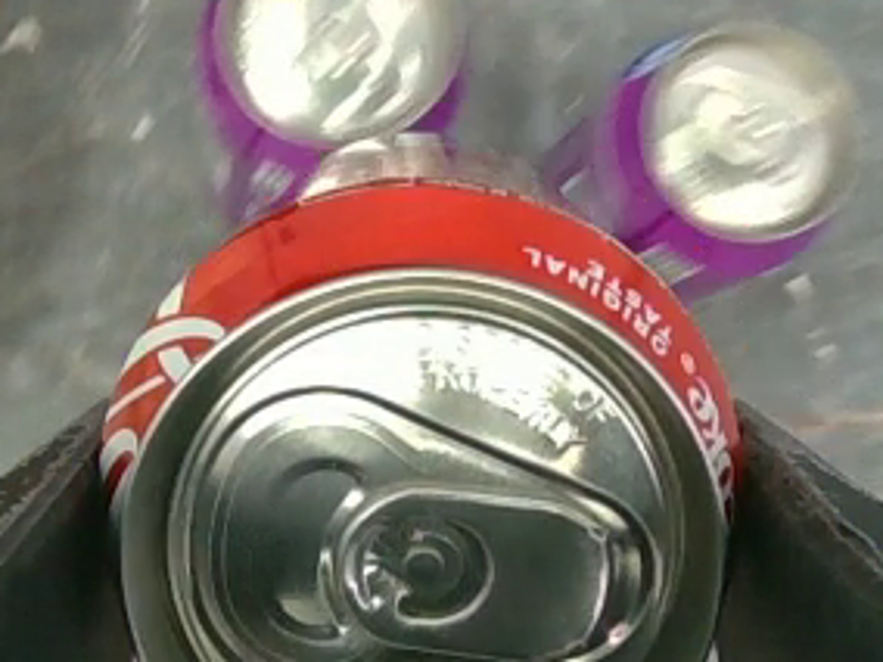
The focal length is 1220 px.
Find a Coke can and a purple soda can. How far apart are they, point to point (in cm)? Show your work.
Coke can: at (421, 455), depth ≈ 11.0 cm
Purple soda can: at (716, 153), depth ≈ 29.0 cm
Difference across the image ≈ 8.4 cm
Depth difference = 29.0 − 11.0 = 18.0 cm
Total distance = √(difference across the image² + depth difference²) = √(8.4² + 18.0²) = 19.9 cm
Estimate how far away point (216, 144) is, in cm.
37.9
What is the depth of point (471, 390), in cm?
11.0
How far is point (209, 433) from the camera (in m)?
0.11
